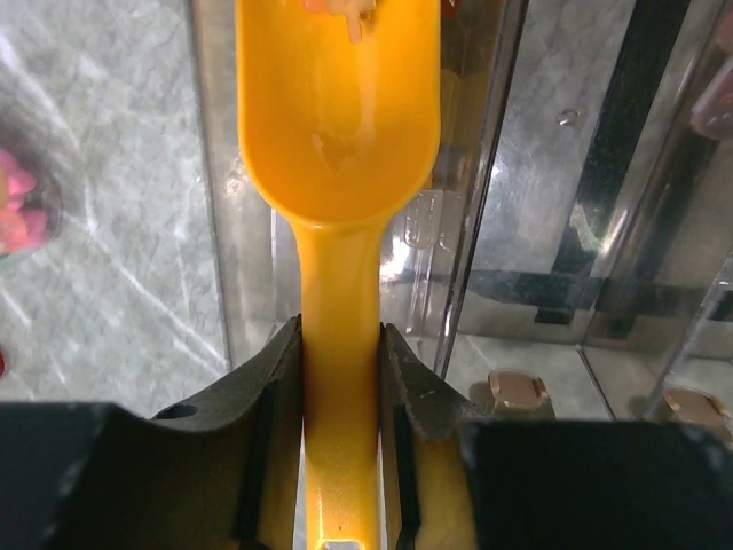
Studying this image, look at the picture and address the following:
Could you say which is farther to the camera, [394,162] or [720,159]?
[720,159]

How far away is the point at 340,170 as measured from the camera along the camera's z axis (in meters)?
0.140

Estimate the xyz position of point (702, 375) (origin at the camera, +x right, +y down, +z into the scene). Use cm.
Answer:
(17.7, 5.1, 23.2)

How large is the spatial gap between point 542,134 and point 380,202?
8.5 cm

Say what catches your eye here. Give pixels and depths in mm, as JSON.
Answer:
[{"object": "yellow scoop", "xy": [338, 139], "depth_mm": 141}]

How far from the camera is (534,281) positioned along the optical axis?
0.692 ft

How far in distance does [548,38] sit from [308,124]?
0.093 m

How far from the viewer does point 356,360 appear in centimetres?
13.0

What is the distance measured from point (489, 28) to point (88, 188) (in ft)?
0.605

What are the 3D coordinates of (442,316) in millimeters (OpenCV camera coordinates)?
(39, 19, 225)

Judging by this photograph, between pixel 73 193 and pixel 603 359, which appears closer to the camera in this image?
pixel 73 193

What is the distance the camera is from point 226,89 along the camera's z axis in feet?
0.582

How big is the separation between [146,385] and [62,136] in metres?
0.149

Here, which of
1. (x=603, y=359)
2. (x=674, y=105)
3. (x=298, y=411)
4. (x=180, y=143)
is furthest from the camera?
(x=603, y=359)

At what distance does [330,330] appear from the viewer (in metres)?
0.130

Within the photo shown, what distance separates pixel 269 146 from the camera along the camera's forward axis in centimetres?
13.7

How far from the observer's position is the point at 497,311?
221 millimetres

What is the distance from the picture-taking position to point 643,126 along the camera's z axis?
6.74 inches
